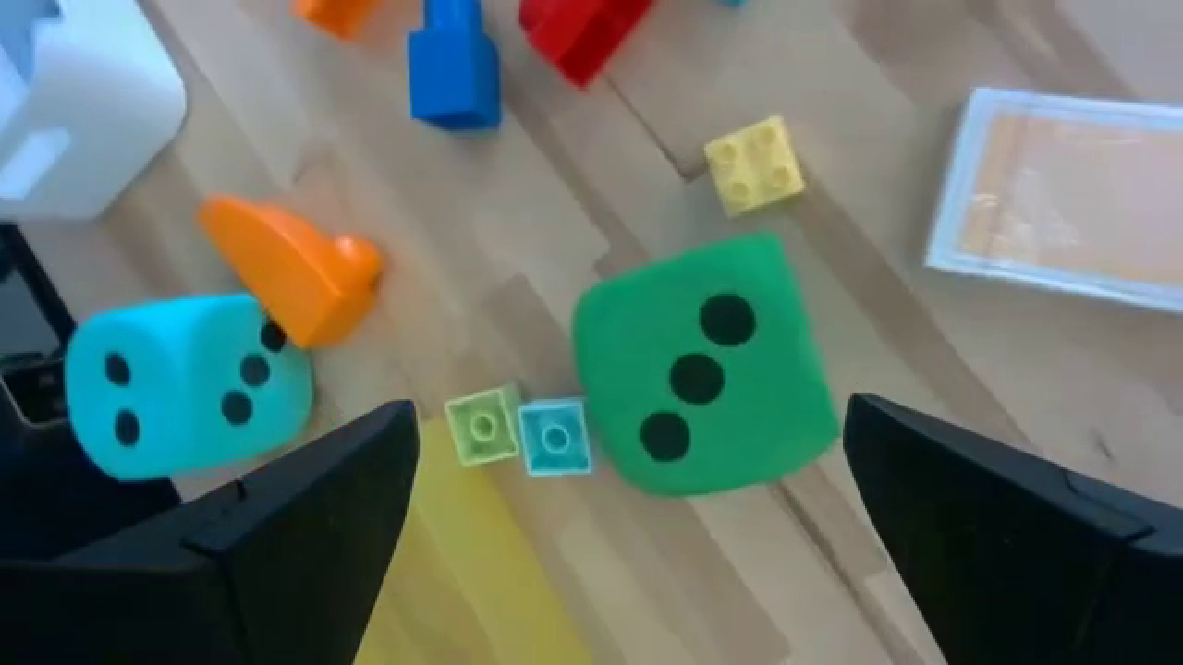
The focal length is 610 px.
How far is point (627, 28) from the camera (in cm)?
26.6
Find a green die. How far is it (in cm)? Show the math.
Location: (703, 370)
Edge pixels: (586, 409), (812, 341)
Size in the image = sqrt((812 - 586)^2 + (409 - 341)^2) = 236 px
True size ≈ 7.7 cm
Depth = focal length * true size / size in the image = 610 * 7.7 / 236 = 19.9 cm
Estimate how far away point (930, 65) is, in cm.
23.5
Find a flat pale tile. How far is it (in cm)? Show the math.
Location: (1061, 194)
Edge pixels: (1053, 288), (1086, 99)
Size in the image = sqrt((1086 - 1053)^2 + (288 - 99)^2) = 192 px
True size ≈ 6.6 cm
Depth = focal length * true size / size in the image = 610 * 6.6 / 192 = 21.0 cm
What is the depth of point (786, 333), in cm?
18.5
